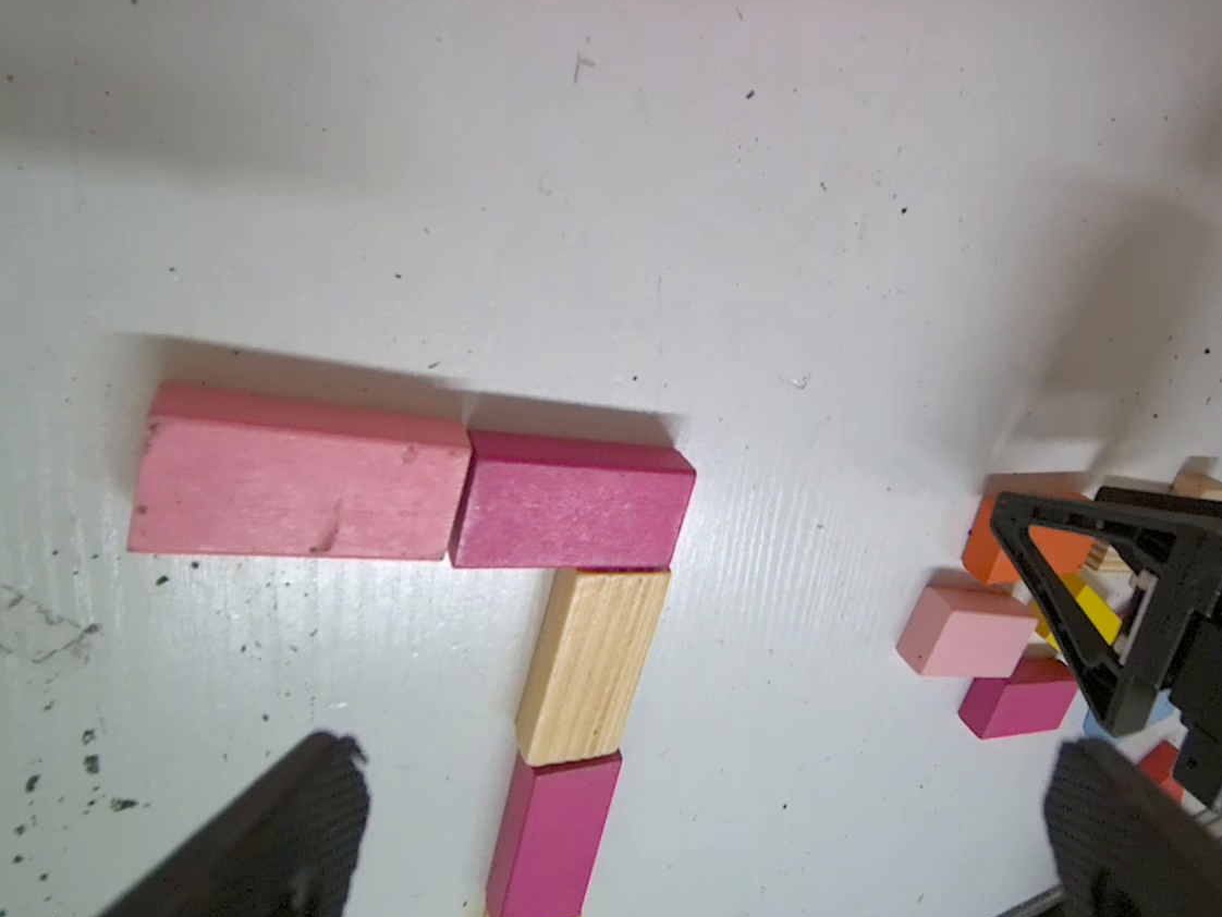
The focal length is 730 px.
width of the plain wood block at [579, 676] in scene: 0.032 m
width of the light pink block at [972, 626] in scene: 0.034 m
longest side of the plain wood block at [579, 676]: 0.059 m
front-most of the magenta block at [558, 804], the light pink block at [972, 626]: The magenta block
